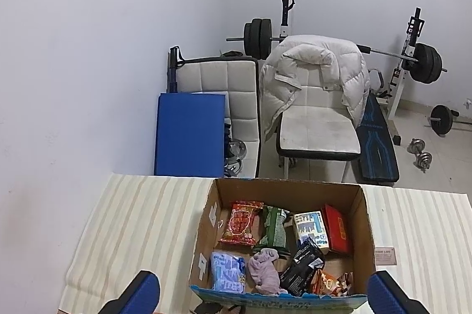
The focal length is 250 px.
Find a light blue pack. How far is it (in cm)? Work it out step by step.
Position in the image: (228, 271)
Opposite edges: (211, 272), (245, 272)
Apparent size = 245 - 211 = 34 px
Physical size ≈ 6.7 cm
Distance = focal length · physical size / apparent size = 250 · 6.7 / 34 = 49.3 cm
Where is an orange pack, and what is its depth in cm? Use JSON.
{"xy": [329, 283], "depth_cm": 44.0}
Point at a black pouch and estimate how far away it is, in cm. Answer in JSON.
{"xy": [302, 267], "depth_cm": 46.9}
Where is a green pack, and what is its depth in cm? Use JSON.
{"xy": [273, 231], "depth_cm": 52.1}
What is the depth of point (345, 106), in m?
1.258
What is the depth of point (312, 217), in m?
0.531
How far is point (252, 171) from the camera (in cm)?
107.2
